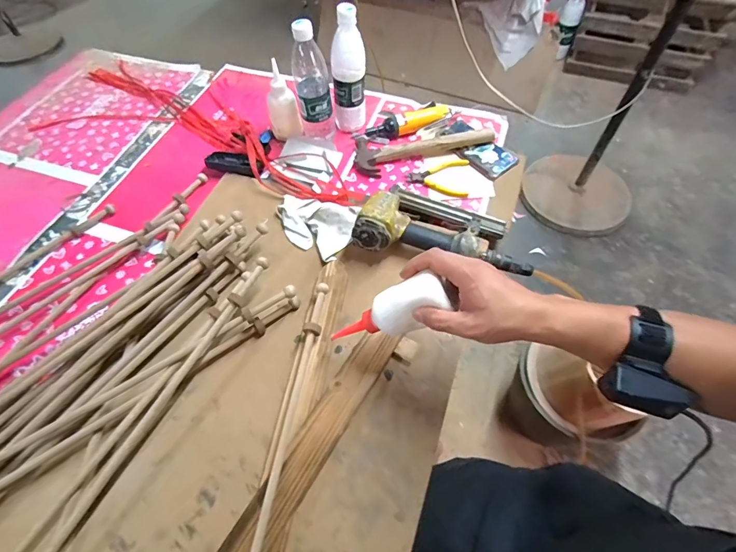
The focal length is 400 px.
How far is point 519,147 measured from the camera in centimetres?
164.7

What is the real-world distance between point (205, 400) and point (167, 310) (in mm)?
144

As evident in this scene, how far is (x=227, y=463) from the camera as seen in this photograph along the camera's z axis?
0.495 m

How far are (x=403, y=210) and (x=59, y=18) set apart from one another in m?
2.366

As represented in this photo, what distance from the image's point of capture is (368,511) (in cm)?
46.9

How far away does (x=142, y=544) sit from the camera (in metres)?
0.452

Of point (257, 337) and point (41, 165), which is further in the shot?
point (41, 165)

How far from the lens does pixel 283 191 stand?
0.724 metres

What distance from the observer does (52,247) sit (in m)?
0.681

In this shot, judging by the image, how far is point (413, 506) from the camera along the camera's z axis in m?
0.467

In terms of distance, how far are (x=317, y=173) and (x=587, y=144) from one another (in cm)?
122.7

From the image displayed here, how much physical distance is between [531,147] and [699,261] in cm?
70.8

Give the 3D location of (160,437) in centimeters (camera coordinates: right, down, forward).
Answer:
(-26.7, 20.7, 51.1)

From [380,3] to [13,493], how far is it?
6.244 ft

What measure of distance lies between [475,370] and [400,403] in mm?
687

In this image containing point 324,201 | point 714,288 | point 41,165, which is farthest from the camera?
point 714,288

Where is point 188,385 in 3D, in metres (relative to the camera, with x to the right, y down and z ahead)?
(-0.246, 0.150, 0.544)

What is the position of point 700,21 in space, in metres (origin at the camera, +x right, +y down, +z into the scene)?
(1.251, -0.959, 1.499)

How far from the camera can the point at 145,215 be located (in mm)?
721

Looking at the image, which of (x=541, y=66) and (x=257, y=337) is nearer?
(x=257, y=337)

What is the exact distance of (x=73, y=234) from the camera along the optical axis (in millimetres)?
690

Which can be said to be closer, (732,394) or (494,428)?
(732,394)

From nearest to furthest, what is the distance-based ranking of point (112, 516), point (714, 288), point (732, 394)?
1. point (732, 394)
2. point (112, 516)
3. point (714, 288)
